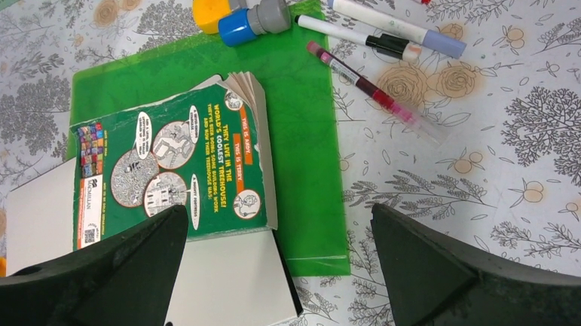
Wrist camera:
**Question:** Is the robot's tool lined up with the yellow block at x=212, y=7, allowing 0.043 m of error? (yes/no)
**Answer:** No

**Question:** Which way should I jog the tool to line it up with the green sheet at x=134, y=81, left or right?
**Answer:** Left

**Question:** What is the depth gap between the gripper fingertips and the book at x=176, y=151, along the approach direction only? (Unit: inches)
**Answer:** 4.6 in

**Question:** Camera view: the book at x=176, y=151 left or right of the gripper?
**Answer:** Left

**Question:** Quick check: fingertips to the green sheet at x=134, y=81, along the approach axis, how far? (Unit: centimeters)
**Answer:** 23.3 cm

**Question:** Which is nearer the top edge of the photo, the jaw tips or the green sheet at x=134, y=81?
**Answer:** The green sheet at x=134, y=81

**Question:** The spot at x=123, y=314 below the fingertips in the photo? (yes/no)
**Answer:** Yes

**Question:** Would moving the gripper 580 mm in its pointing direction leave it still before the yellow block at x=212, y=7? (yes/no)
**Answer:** No

